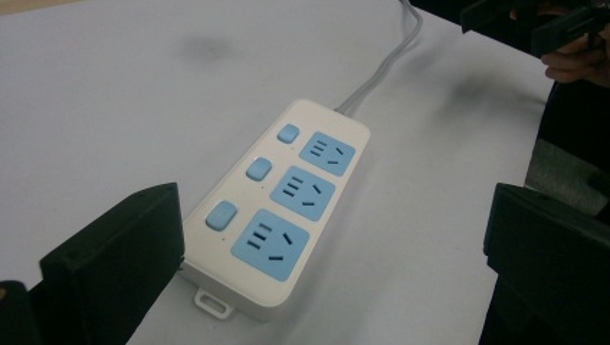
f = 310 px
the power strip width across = 3 inches.
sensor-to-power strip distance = 7 inches.
